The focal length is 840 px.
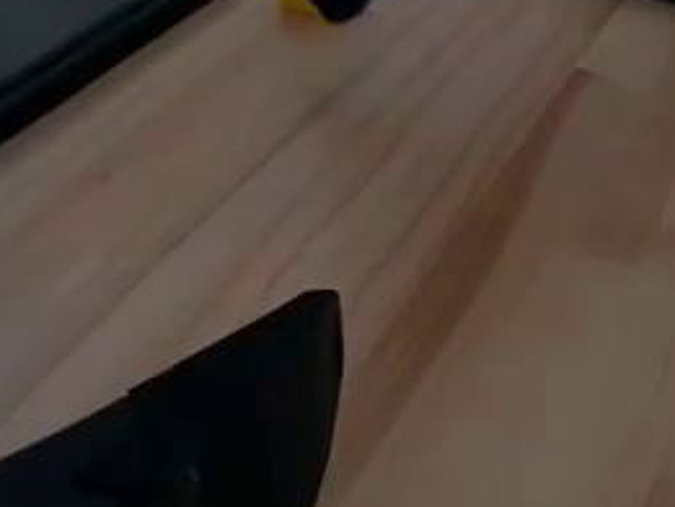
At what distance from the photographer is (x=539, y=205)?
1.489 ft

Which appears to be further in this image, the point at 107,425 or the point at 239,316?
the point at 239,316

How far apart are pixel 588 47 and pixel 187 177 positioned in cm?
28.0

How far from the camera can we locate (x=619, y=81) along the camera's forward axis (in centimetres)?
52.6

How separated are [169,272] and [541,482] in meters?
0.205

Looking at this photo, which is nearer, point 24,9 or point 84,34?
point 84,34

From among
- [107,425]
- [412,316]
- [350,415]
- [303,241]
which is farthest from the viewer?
[303,241]

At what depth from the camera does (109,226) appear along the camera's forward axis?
458 mm

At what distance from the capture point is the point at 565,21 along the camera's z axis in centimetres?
57.5

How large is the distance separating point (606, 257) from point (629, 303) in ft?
0.106

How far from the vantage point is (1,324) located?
420 mm

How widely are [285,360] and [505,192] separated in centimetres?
38.7

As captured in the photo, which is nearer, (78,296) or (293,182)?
(78,296)

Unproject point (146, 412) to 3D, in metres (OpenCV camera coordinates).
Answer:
(-0.016, 0.014, 0.078)

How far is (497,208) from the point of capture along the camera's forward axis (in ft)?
1.489

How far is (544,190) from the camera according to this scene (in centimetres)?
46.2

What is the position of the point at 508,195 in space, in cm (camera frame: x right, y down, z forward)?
(9.6, -3.2, 46.0)

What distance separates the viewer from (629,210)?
0.447 meters

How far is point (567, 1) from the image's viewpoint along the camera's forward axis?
0.593m

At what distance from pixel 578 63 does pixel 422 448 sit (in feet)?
0.992

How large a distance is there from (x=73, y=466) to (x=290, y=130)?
444 millimetres

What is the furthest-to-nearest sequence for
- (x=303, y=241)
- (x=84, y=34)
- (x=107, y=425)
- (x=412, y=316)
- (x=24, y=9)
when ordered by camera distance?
(x=24, y=9) > (x=84, y=34) > (x=303, y=241) > (x=412, y=316) > (x=107, y=425)

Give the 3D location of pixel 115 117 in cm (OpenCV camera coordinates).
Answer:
(-12.5, -8.0, 51.7)
